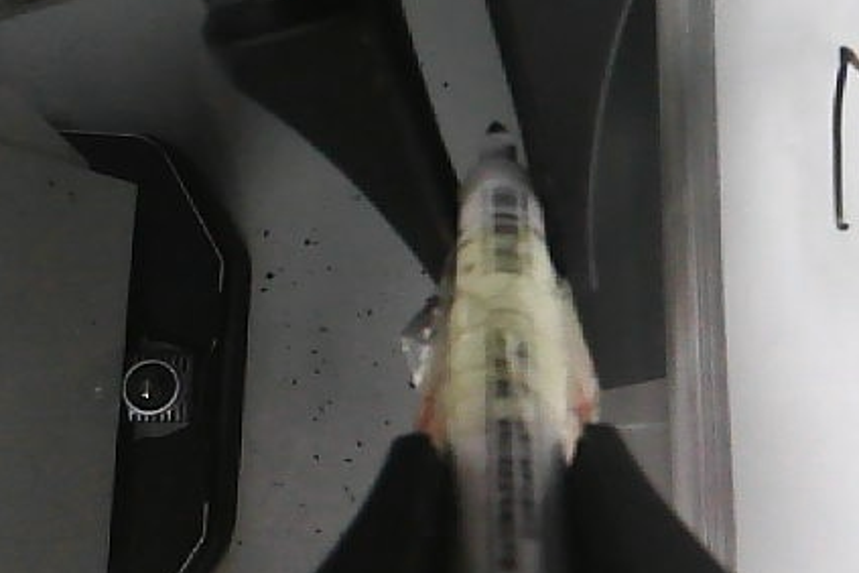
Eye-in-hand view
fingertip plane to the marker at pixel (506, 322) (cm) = 1.8
